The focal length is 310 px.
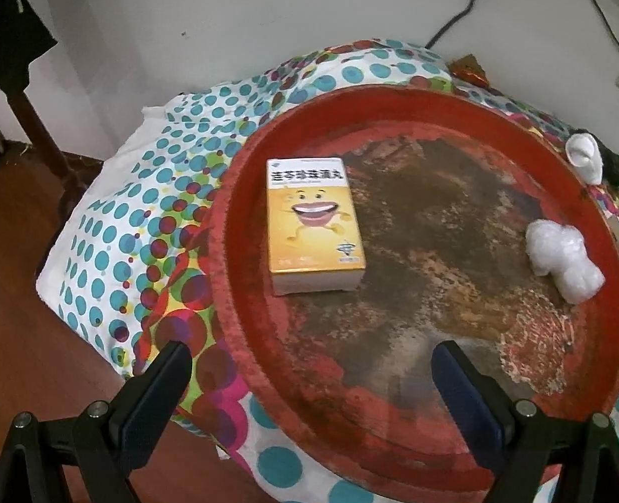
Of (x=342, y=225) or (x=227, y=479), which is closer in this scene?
(x=342, y=225)

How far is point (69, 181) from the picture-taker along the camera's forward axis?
2.429 ft

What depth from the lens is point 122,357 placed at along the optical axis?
29.6cm

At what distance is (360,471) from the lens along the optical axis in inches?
4.01

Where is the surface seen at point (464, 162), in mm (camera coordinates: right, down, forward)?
(143, -84, 252)

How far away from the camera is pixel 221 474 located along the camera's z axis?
0.605 m

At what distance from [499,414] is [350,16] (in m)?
0.484

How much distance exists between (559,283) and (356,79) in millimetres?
277

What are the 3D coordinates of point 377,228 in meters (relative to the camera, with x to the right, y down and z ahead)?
(0.047, -0.016, 0.211)

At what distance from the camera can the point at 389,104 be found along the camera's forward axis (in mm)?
261

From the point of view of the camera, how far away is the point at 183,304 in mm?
179

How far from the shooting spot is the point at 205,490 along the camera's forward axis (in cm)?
57.7

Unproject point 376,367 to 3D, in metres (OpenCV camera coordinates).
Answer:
(0.038, 0.065, 0.162)

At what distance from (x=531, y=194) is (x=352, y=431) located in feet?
0.860

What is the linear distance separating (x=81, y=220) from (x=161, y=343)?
13.52 inches

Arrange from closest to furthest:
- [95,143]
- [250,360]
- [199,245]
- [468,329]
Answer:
[250,360] → [468,329] → [199,245] → [95,143]

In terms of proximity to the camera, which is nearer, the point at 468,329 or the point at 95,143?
the point at 468,329

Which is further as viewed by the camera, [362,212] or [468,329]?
[362,212]

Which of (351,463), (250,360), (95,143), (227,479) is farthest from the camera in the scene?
(95,143)

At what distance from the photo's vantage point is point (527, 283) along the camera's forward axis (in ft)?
0.622

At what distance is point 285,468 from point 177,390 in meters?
0.085

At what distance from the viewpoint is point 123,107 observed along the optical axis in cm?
68.3

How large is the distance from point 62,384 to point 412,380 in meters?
1.081
